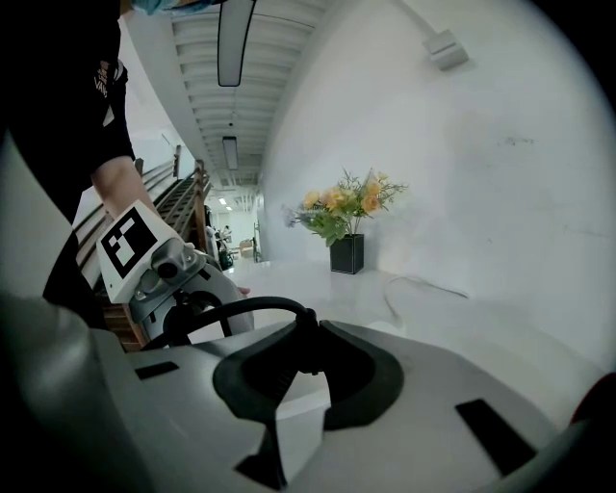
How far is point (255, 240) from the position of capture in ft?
9.90

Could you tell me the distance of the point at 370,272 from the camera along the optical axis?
17.90 inches

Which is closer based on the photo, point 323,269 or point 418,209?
point 418,209

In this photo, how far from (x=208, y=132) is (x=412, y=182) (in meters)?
2.81

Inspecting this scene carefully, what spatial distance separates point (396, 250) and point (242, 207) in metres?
3.43

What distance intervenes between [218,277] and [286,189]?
4.319 ft

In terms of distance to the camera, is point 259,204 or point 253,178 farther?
point 253,178

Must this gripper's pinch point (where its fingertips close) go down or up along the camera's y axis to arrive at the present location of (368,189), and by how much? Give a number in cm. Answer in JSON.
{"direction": "up", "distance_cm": 18.1}

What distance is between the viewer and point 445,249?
26.7cm

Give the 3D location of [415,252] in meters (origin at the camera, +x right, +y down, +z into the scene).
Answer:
(0.284, 0.015, 0.341)

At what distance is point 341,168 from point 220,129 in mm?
2391

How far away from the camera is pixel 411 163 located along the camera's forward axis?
1.012ft

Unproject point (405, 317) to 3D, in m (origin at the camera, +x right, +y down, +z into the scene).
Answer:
(0.174, 0.127, 0.221)

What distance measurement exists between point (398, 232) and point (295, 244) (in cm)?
90.3

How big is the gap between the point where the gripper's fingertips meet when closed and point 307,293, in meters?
0.28

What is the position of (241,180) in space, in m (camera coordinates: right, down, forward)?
(-1.669, -1.622, 3.164)

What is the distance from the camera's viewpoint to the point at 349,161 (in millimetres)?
522

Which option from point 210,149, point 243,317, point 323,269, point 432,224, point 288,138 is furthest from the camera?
point 210,149

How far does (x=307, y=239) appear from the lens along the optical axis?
0.98 meters

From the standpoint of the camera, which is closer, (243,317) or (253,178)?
(243,317)

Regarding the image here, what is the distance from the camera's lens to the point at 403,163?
1.079 feet

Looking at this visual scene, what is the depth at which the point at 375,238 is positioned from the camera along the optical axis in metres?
0.47

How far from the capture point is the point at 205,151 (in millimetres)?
2007

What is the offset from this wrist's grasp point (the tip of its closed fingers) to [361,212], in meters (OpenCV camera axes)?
(0.133, -0.138, 0.231)

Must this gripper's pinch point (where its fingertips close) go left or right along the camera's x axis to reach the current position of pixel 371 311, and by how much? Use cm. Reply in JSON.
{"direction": "right", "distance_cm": 12.8}

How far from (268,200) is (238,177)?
175.1cm

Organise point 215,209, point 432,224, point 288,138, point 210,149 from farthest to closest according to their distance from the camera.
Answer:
point 215,209 → point 210,149 → point 288,138 → point 432,224
